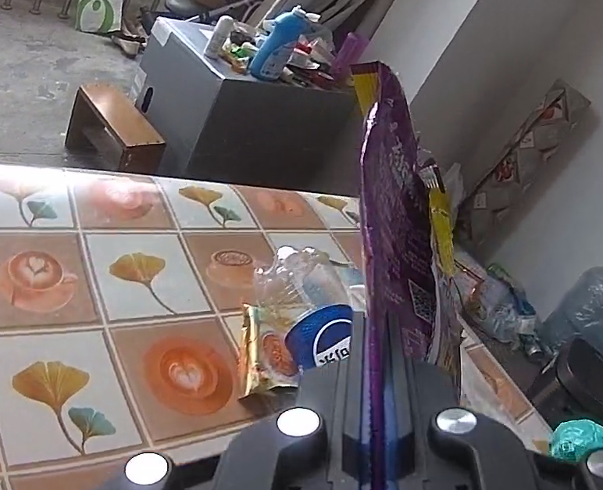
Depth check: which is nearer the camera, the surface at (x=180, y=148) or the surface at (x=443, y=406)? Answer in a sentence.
Between the surface at (x=180, y=148) and the surface at (x=443, y=406), the one that comes first in depth is the surface at (x=443, y=406).
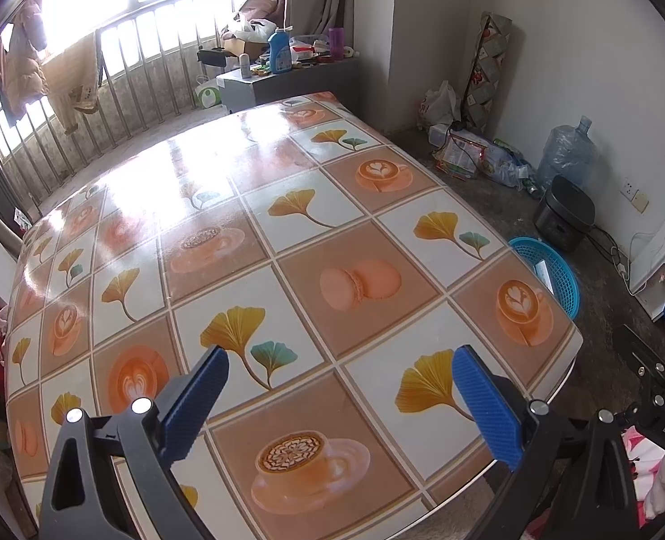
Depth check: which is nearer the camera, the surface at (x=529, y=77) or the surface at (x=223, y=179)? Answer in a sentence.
Between the surface at (x=529, y=77) and the surface at (x=223, y=179), the one that comes first in depth is the surface at (x=223, y=179).
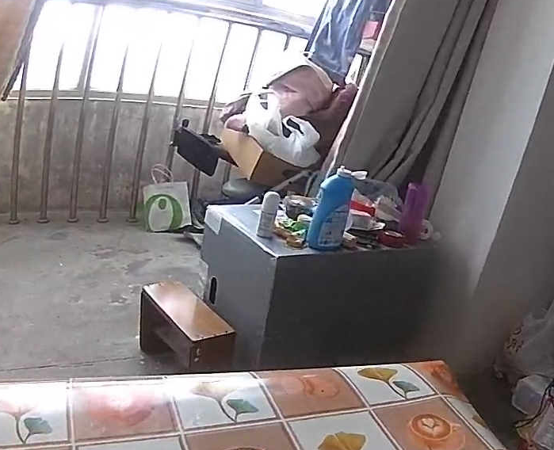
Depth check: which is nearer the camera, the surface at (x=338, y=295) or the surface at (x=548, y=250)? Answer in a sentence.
Between the surface at (x=338, y=295) and the surface at (x=548, y=250), the one that comes first in depth is the surface at (x=338, y=295).
